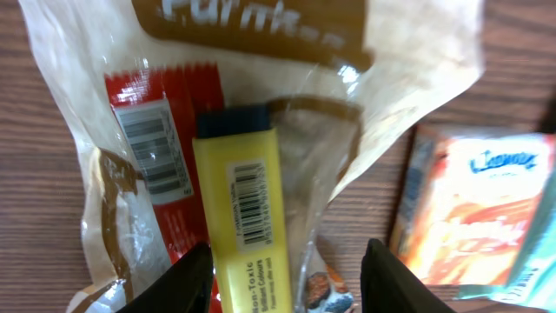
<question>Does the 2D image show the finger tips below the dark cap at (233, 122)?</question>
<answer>Yes.</answer>
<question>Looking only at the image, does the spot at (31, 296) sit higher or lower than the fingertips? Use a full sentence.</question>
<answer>The spot at (31, 296) is lower in the image.</answer>
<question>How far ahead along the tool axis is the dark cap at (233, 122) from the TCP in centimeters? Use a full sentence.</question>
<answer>Only counting the approach direction, the dark cap at (233, 122) is forward of the fingertip plane by 1cm.</answer>
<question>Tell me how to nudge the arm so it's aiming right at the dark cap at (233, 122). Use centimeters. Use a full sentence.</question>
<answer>The planar move that aligns the end effector with the dark cap at (233, 122) is 1cm left and 4cm up.</answer>
